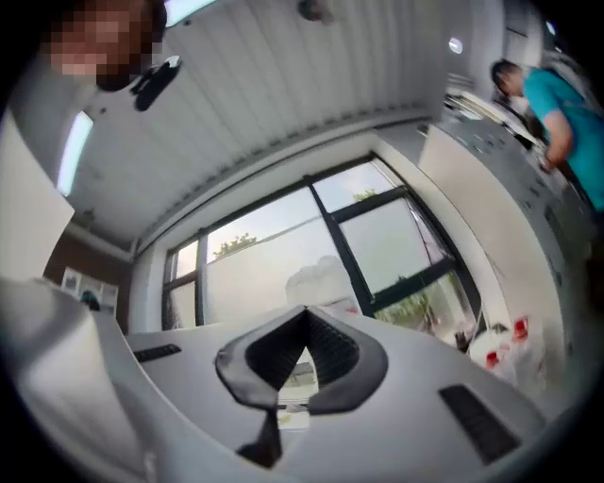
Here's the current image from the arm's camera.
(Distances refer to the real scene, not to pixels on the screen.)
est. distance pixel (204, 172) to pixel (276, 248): 1.33 m
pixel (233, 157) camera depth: 1.43 m
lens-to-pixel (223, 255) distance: 1.59 m
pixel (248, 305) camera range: 1.25 m
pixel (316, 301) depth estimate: 0.49 m
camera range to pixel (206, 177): 1.51 m
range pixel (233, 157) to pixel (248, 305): 1.64 m
